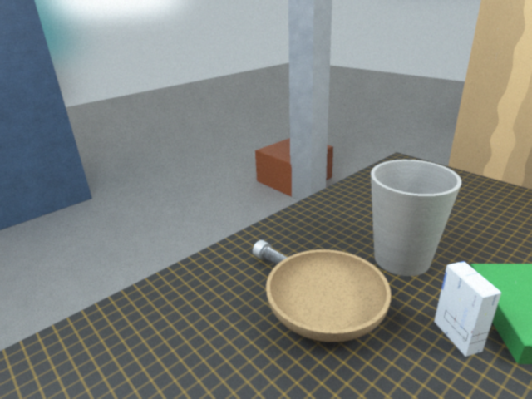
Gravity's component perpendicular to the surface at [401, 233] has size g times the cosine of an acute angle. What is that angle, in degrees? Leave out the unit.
83
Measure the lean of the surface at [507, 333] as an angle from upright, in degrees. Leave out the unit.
0
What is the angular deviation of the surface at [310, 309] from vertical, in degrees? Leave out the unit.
90
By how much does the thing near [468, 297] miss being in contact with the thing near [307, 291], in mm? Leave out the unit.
38
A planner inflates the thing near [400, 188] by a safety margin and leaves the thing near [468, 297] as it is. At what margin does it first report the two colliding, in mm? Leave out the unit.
49
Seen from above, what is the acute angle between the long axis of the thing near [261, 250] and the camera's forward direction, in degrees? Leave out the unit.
44
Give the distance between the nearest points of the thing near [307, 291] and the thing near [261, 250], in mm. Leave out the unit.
9
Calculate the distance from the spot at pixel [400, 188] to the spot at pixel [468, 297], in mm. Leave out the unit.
144
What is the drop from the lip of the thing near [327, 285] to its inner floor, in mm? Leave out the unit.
25
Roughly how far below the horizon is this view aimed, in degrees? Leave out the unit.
28
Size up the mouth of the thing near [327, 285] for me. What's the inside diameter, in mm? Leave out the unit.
97
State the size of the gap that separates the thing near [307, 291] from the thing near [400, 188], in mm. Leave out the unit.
28
